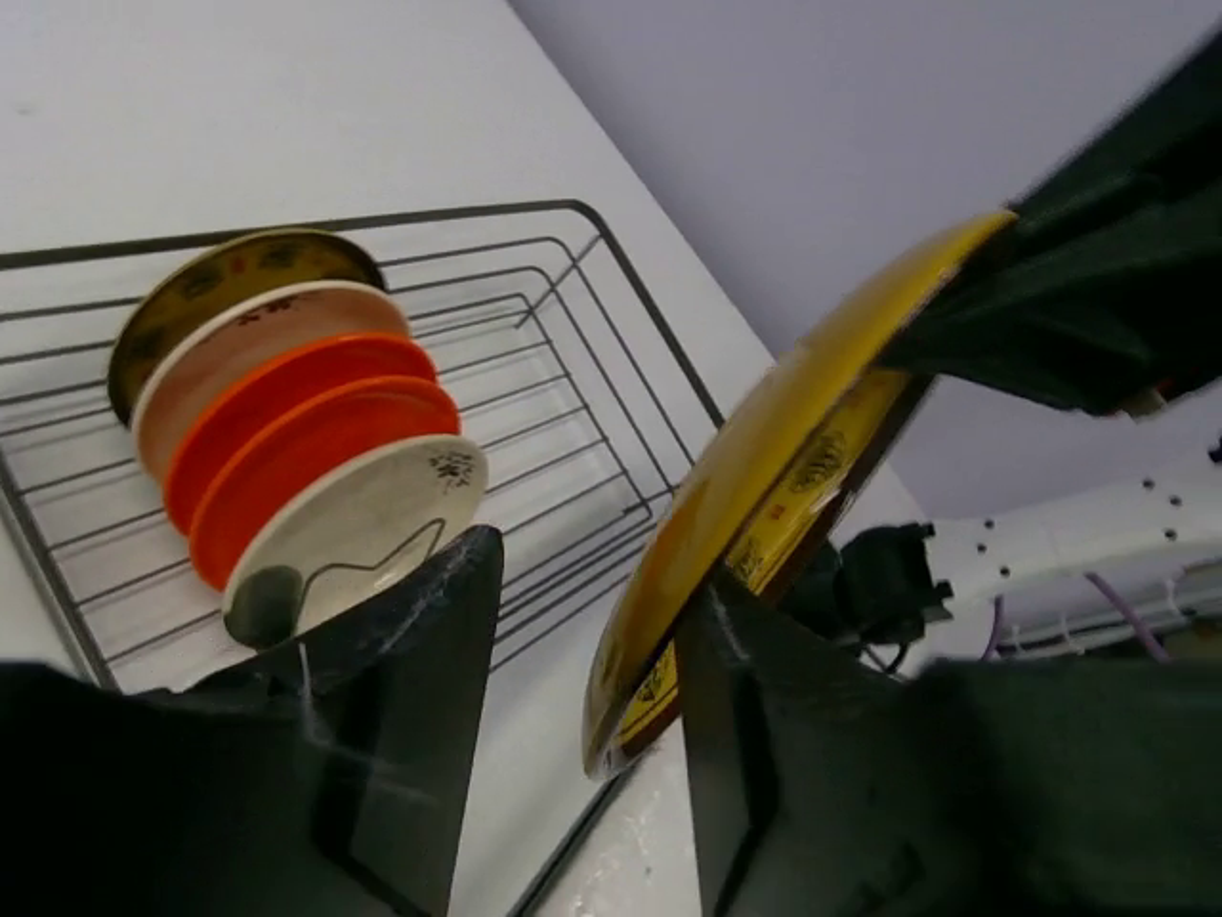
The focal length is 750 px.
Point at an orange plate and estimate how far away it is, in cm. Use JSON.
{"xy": [302, 373], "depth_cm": 33.6}
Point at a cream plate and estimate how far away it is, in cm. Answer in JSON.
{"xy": [281, 319], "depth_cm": 34.3}
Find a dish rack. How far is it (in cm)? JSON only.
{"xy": [579, 392], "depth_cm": 63.2}
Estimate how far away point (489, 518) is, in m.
0.523
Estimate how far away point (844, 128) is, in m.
0.736
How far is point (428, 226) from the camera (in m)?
0.606
